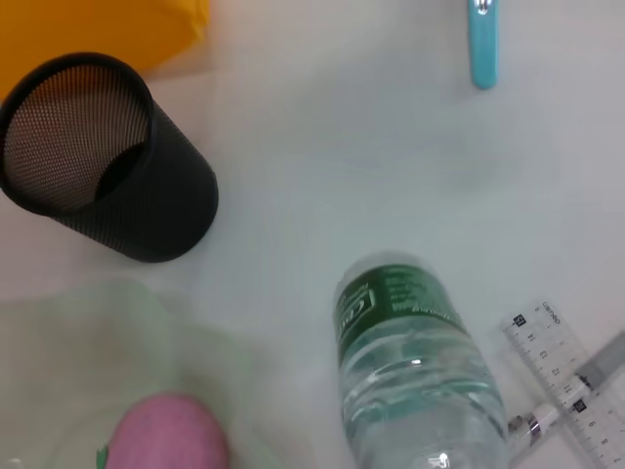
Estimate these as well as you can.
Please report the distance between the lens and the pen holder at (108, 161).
~0.37 m
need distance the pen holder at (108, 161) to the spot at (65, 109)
~0.06 m
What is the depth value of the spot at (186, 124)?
~0.39 m
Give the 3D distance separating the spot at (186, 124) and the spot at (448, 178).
~0.17 m
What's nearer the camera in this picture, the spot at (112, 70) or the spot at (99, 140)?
the spot at (112, 70)
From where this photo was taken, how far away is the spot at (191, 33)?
~0.36 m
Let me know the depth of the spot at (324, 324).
~0.35 m
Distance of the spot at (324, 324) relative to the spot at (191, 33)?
~0.19 m
